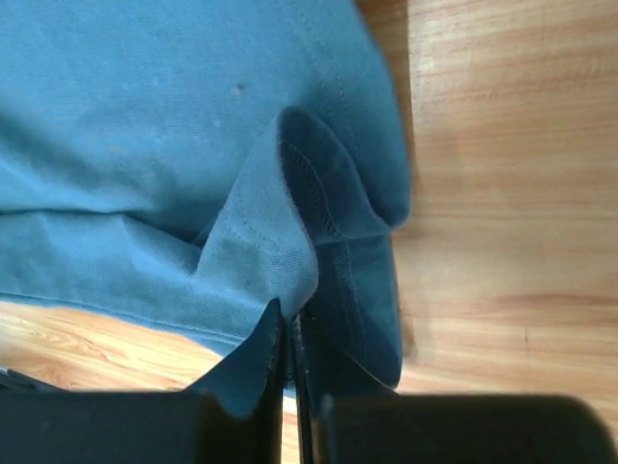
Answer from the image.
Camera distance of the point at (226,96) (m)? 0.146
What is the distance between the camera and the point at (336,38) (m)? 0.119
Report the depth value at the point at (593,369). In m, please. 0.142
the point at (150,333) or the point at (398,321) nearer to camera point at (398,321)
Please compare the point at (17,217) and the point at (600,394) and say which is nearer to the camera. point at (600,394)
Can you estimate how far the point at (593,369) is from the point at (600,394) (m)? 0.011
